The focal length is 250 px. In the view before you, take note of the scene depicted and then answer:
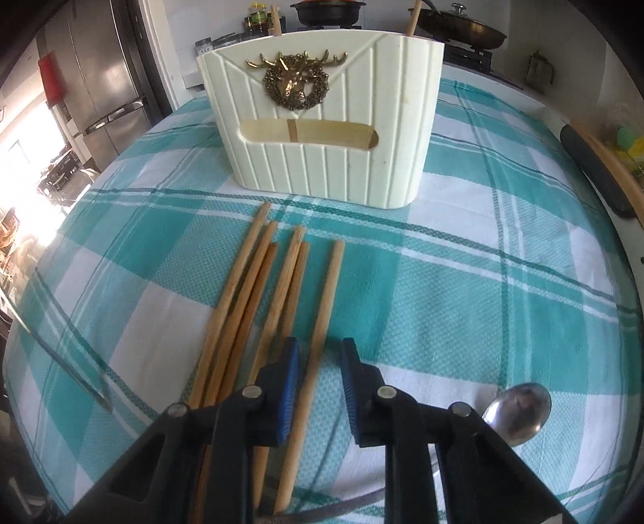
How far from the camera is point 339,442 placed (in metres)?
0.101

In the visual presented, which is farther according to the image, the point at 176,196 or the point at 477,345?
the point at 176,196

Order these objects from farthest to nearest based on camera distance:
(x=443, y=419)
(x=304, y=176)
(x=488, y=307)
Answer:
(x=304, y=176) → (x=488, y=307) → (x=443, y=419)

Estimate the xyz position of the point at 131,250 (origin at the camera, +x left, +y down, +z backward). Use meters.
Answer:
(0.171, -0.026, -0.179)

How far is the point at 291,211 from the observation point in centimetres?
17.9

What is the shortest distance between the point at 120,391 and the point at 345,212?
20.8 cm

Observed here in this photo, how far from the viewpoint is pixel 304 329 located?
133 millimetres

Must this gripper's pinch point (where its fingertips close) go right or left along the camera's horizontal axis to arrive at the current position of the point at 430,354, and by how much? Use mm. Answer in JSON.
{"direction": "right", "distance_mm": 59}

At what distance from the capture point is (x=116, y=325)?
0.462 ft

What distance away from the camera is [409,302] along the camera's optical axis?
0.446 ft

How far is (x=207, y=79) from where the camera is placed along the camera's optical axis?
11.2 cm

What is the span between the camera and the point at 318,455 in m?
0.098

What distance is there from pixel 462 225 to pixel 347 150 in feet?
0.332

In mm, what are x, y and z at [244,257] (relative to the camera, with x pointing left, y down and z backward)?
(49, -14, -158)

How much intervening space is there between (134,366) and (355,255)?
0.166m

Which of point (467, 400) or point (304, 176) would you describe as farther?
point (304, 176)

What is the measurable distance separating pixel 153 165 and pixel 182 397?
30.7 cm

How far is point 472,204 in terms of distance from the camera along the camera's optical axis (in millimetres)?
172

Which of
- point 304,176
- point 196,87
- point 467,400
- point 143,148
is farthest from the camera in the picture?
point 196,87

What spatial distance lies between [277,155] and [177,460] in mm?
177

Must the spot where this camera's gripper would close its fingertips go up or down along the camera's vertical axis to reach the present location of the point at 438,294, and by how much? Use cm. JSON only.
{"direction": "up", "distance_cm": 2.7}

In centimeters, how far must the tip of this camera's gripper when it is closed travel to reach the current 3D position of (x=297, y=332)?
1.5

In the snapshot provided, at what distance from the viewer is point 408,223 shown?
0.542 ft

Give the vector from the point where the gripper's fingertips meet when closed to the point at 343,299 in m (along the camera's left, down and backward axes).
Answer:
(-0.013, -0.025, -0.011)

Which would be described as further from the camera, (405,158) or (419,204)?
(419,204)

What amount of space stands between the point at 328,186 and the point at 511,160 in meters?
0.249

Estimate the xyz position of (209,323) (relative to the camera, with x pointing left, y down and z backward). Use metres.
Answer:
(0.066, 0.026, -0.138)
